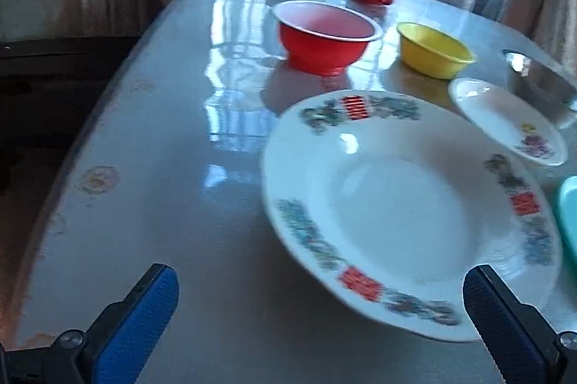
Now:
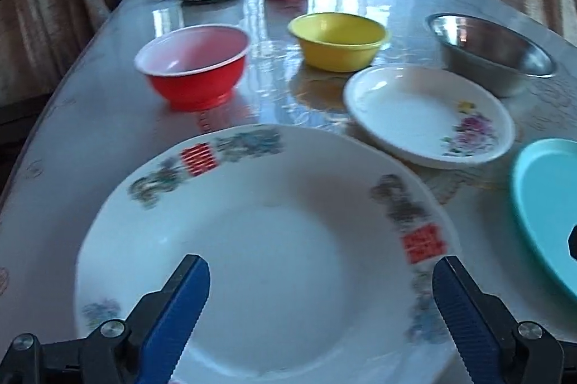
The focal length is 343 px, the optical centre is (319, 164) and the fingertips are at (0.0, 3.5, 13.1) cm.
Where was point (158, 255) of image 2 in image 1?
[323, 174]
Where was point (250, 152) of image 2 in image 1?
[395, 114]
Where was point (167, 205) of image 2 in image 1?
[331, 136]
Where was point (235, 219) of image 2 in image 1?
[380, 163]
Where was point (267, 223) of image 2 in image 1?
[405, 172]
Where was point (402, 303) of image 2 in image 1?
[514, 241]
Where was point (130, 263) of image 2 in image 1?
[304, 175]
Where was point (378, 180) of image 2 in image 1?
[490, 156]
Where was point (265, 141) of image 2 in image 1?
[406, 108]
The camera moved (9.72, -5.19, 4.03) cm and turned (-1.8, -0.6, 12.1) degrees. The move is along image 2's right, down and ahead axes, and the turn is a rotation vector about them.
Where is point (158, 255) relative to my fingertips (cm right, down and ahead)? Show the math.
Match in image 1: (323, 174)
Lens distortion: too large to triangulate
Depth: about 17.5 cm
Right of the camera: about -9.2 cm
Down from the camera: about 5.2 cm
Offset = (right, down, depth) - fingertips = (-9.2, 5.2, 17.5) - (0.0, 3.5, 13.1) = (-9.2, 1.7, 4.4) cm
If I closed now, would that point be between the fingertips? no
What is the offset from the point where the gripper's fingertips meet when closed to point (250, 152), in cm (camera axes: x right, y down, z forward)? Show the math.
Match in image 1: (395, 114)
Lens distortion: small
Corrected for the turn = (395, 114) rotated by (1.8, 0.6, -12.1) degrees = (386, 88)
Parallax in x = 386 - 250 = 136 px
Pixels from centre = 386 - 319 = 67 px
Depth = (focal length * move right - pixels from centre * move ahead) / parallax = (343 * 9.72 - 67 * 4.03) / 136 = (3333.96 - 270.01) / 136 = 3063.95 / 136 = 22.5 cm
Right of the camera = (x - centre x) * depth / focal length = (250 - 319) * 22.5 / 343 = -4.5 cm
Down from the camera = (y - centre y) * depth / focal length = (152 - 164) * 22.5 / 343 = -0.8 cm
Offset = (right, down, depth) - fingertips = (-4.5, -0.8, 22.5) - (0.0, 3.5, 13.1) = (-4.5, -4.3, 9.4) cm
If I closed now, would that point be between the fingertips? no
